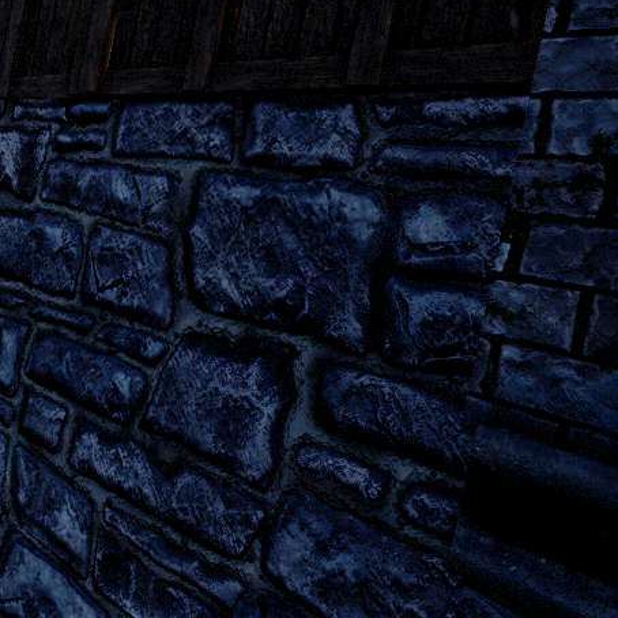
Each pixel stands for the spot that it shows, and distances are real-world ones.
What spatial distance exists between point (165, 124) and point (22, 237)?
1548 mm

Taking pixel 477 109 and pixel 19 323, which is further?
pixel 19 323

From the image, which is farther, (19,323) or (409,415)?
(19,323)

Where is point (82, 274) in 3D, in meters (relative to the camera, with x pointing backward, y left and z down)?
(-2.83, 1.57, -0.24)

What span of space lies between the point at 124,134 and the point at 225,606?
9.27ft

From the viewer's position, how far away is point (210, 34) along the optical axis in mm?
2320

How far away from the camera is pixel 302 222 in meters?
2.20

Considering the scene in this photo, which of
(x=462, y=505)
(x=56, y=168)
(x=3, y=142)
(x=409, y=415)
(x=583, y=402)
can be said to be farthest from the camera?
(x=3, y=142)

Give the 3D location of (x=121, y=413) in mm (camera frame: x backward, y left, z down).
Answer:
(-2669, 1177, 640)

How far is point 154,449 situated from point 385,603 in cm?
140

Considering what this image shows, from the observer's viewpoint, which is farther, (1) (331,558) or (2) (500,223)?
(1) (331,558)

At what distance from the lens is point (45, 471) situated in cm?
294

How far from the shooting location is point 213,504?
7.87 feet

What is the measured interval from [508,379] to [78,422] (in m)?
2.61

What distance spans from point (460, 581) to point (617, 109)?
179 centimetres

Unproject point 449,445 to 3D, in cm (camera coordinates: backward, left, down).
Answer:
(-194, -57, 55)

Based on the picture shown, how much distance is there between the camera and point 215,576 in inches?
94.0

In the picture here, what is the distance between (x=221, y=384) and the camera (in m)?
2.38

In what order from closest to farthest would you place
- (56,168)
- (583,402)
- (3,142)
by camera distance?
(583,402)
(56,168)
(3,142)

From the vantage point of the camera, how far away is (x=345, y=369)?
2.11 meters

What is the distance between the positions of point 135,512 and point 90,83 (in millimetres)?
2759

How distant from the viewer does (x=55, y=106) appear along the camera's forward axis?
2.99 meters

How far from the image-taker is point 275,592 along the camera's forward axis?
7.39ft
